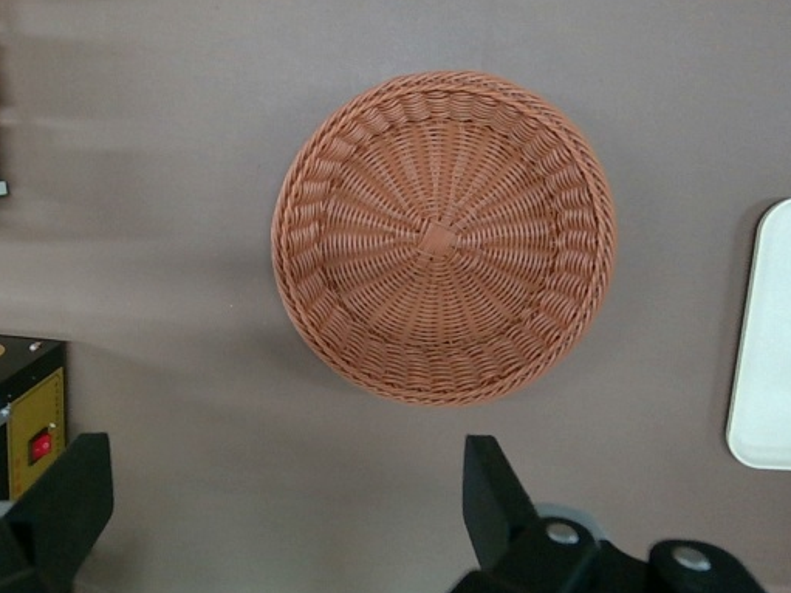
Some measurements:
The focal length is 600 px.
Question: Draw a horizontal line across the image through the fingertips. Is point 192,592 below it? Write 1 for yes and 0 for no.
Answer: 1.

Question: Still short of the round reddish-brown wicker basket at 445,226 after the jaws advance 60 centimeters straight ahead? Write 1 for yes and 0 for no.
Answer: 0

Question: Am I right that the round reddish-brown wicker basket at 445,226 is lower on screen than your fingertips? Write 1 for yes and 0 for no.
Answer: 0.

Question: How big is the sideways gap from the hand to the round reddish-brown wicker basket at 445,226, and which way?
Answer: 11.5 centimeters to the right.

